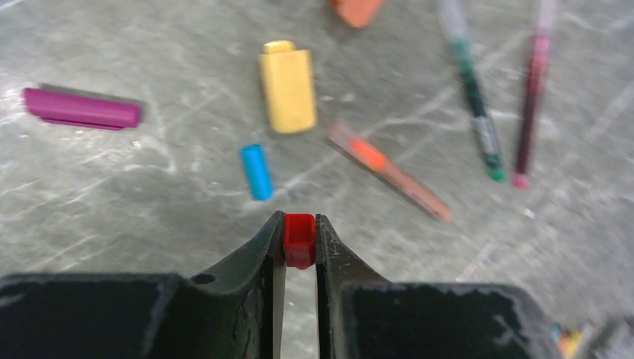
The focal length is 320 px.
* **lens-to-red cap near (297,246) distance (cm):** 12.4
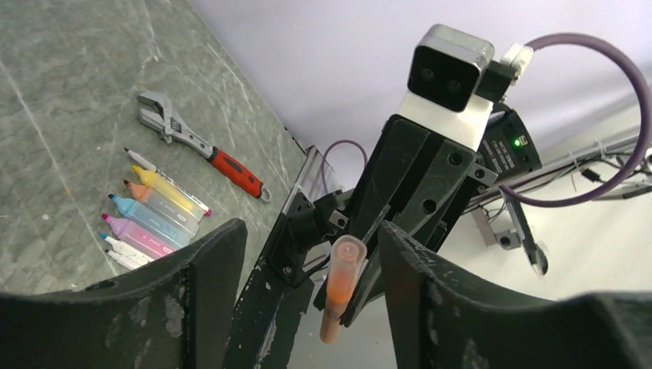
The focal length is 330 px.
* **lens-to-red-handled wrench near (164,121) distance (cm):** 44.6
